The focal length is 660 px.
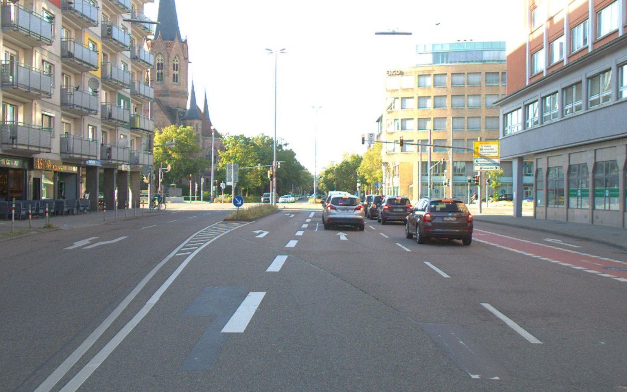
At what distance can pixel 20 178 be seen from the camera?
3823cm

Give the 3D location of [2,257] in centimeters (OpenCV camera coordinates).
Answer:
(-775, 145, 1624)

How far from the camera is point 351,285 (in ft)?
35.3

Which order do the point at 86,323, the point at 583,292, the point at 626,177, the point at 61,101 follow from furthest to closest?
the point at 61,101, the point at 626,177, the point at 583,292, the point at 86,323

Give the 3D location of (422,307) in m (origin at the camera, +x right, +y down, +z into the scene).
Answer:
(1.45, 1.41, 8.80)

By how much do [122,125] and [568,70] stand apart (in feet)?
105

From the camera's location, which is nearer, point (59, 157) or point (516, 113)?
point (59, 157)

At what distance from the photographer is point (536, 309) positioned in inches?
353

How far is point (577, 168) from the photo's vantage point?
118 feet

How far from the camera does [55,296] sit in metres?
9.71

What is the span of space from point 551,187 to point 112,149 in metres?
30.1

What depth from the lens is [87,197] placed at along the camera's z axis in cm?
4611

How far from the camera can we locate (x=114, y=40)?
163 feet

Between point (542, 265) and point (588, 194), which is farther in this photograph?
point (588, 194)

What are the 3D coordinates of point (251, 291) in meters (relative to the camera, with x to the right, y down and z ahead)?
(-0.94, 1.37, 9.91)

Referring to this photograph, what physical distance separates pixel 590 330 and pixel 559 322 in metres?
0.47

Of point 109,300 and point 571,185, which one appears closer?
point 109,300

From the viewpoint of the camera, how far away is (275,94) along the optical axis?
62156 mm

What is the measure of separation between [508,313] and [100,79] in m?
43.4

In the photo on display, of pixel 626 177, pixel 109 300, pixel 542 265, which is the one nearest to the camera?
pixel 109 300

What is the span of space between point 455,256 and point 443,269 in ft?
11.3

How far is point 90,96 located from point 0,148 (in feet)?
35.3

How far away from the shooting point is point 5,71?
3217 cm
